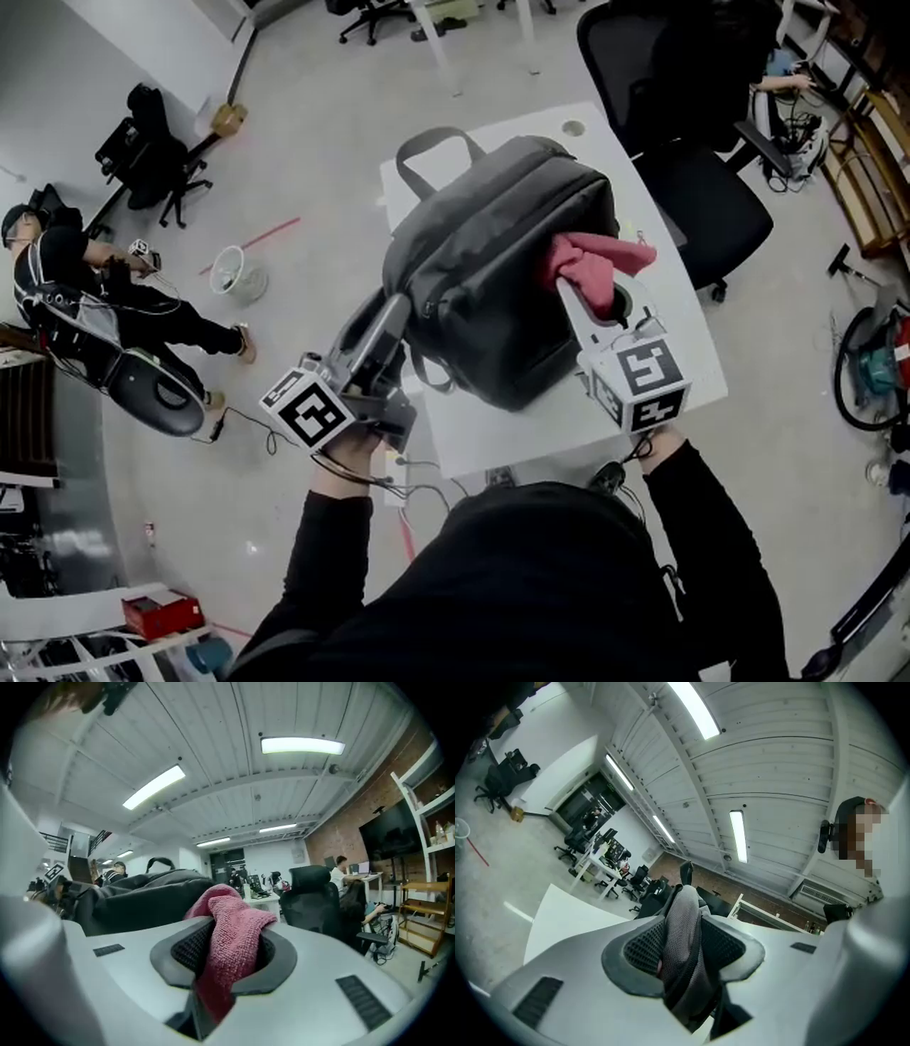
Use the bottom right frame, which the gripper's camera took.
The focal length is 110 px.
Out of the spot at (x=776, y=866) and the spot at (x=684, y=771), closest to the camera is the spot at (x=684, y=771).
Out of the spot at (x=634, y=798) and the spot at (x=742, y=903), closest to the camera is the spot at (x=742, y=903).
Out of the spot at (x=640, y=914) and the spot at (x=779, y=903), closest to the camera is the spot at (x=640, y=914).
In camera coordinates, the spot at (x=725, y=908) has a depth of 2.55 metres.
